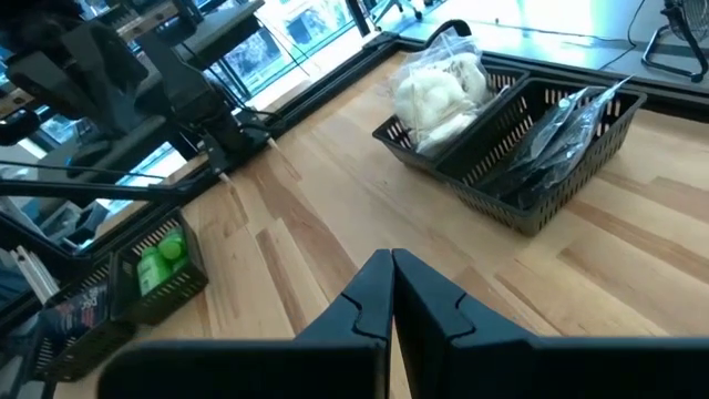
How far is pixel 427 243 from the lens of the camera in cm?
36.0

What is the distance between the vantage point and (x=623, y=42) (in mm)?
1733

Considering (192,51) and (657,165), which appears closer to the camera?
(657,165)

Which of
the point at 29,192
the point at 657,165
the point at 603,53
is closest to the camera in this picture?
the point at 657,165

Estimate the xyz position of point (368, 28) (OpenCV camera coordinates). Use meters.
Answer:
(0.049, -1.295, 2.694)

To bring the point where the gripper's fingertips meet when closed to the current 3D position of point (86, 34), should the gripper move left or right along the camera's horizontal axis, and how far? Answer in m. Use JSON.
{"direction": "left", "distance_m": 0.208}

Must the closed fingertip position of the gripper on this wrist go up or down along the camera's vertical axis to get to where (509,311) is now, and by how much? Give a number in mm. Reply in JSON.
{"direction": "down", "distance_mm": 69}

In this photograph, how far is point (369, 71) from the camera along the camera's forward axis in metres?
0.703

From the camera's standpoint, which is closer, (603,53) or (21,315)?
(21,315)

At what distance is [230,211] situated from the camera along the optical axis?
0.571 m

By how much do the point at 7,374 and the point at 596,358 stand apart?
0.784 m

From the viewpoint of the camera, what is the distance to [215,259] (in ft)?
1.642

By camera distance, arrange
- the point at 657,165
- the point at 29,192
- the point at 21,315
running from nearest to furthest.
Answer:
the point at 657,165
the point at 29,192
the point at 21,315

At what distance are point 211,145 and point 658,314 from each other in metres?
0.731

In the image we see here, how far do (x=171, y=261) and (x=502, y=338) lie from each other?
0.495 m

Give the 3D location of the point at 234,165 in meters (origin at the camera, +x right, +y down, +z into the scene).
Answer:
(-0.232, -0.063, 0.651)

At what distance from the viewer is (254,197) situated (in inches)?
22.34

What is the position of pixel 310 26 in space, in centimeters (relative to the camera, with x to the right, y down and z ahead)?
(-46.2, -157.1, 322.2)

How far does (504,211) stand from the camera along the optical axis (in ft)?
0.964

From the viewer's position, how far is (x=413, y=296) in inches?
2.99

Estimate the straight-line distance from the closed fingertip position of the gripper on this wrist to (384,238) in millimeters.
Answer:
281

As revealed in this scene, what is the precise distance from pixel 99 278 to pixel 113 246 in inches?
4.68

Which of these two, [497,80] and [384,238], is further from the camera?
[497,80]

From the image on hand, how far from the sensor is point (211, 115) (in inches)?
24.20

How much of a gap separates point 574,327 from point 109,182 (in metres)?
0.993

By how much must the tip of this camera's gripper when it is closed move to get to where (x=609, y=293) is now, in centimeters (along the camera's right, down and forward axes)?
(16.9, 4.9, 14.9)

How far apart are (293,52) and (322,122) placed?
2967 mm
